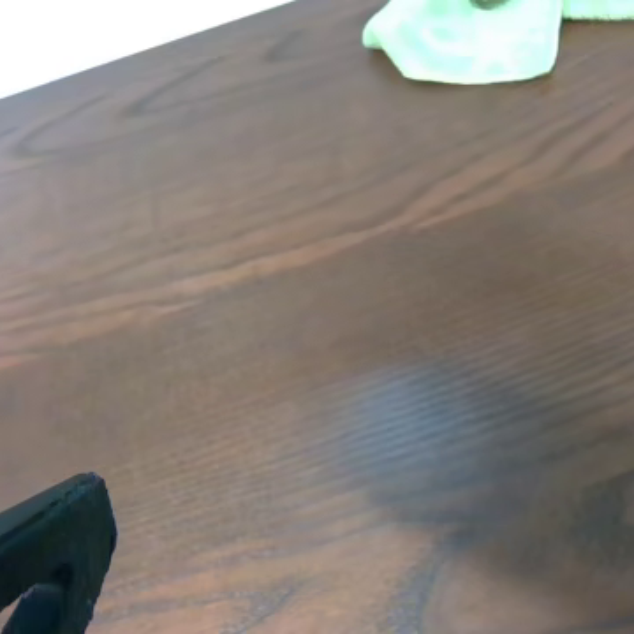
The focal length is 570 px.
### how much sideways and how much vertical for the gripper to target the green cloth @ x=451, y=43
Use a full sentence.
Aligning the claw with the green cloth @ x=451, y=43 in the gripper's frame takes 51 mm right and 80 mm up.

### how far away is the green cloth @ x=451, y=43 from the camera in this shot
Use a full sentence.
From the lens, the green cloth @ x=451, y=43 is about 443 mm away.

